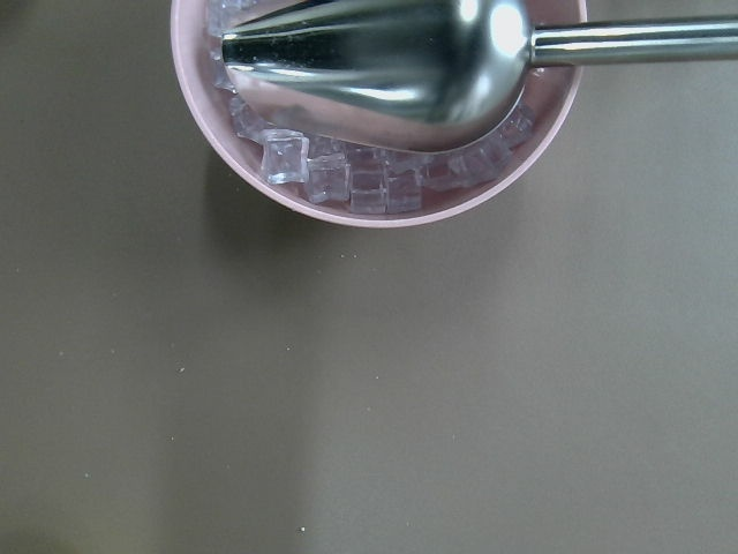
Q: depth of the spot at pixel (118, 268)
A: 342mm
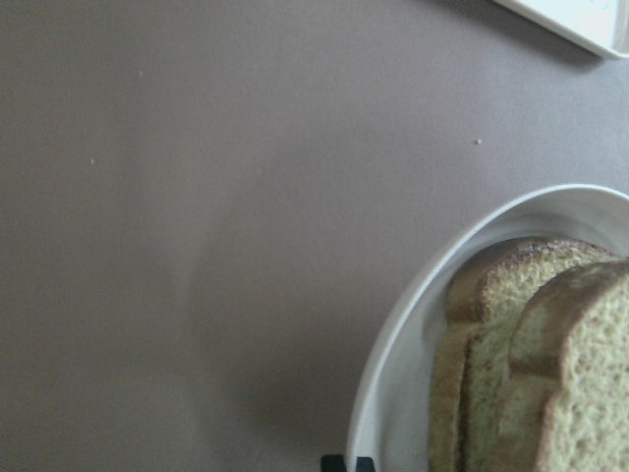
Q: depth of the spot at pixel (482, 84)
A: 278mm
